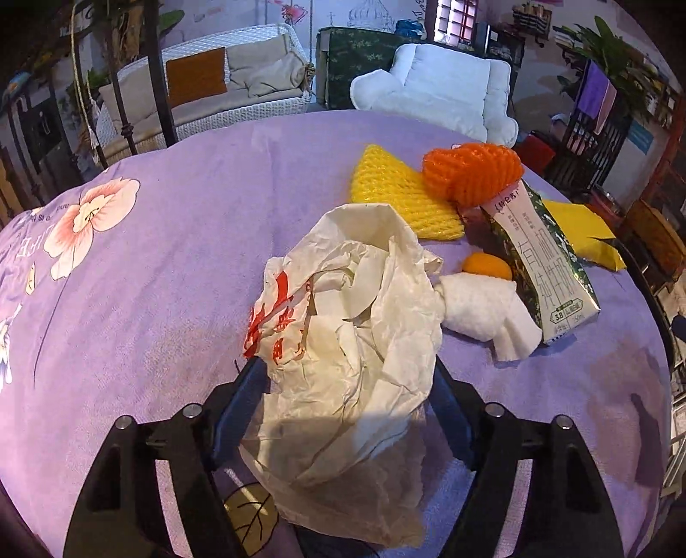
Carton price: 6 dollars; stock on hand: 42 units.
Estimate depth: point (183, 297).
14.4 cm
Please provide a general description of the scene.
A gripper is positioned around a crumpled, pale bag with red markings on a cloth-covered table. Nearby lie foam netting, a carton, a small round orange item and some rolled white material. Seating with cushions and some green plants can be seen in the background.
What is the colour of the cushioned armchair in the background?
White.
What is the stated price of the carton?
6 dollars.
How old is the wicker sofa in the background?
The age of the sofa cannot be determined from the photo.
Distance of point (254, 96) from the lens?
91.1 cm
